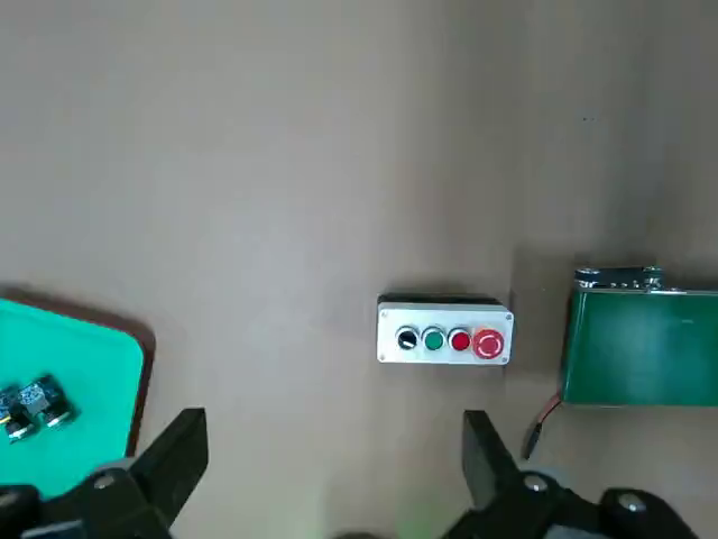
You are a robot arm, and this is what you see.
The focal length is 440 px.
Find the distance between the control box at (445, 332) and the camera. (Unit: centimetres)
Around 54.9 cm.
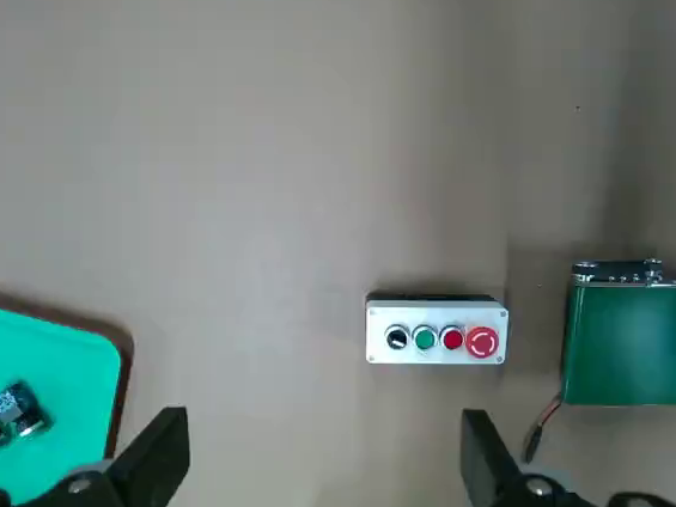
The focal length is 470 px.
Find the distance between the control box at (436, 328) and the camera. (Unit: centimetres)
Around 55.2 cm.
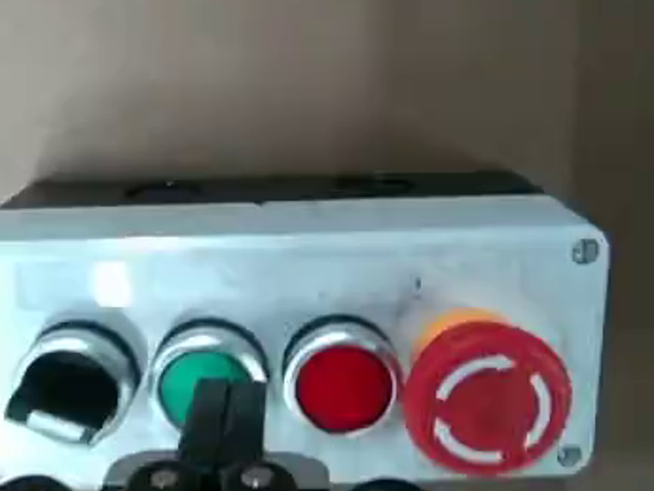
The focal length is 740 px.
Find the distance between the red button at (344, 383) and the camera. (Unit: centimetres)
Around 18.2 cm.
